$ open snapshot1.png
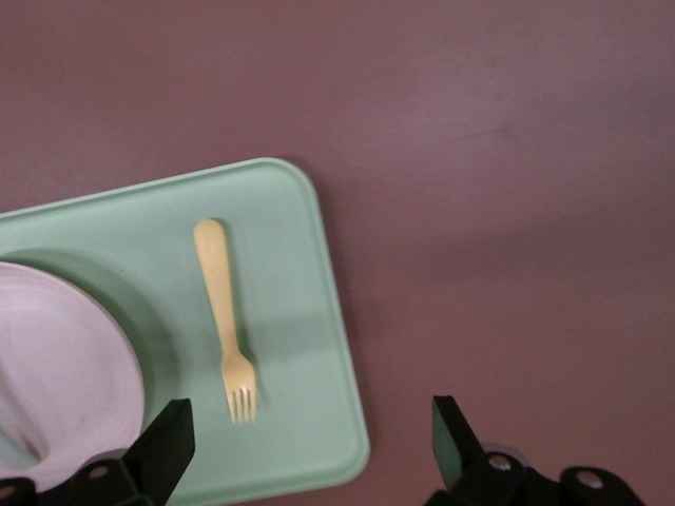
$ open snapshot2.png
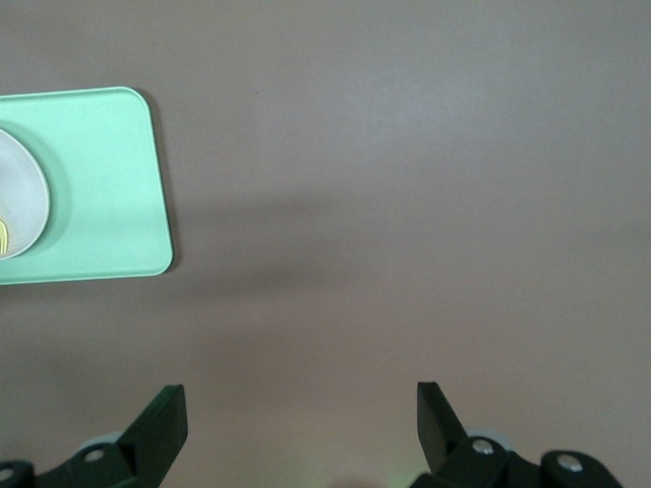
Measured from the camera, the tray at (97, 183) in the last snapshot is 55.8 centimeters away.
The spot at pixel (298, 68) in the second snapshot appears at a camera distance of 51.6 centimeters.
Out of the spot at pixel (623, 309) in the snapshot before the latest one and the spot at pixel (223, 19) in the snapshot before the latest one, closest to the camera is the spot at pixel (223, 19) in the snapshot before the latest one.
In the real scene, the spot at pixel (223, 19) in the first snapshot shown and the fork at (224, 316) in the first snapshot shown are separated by 20.7 centimeters, point to point.
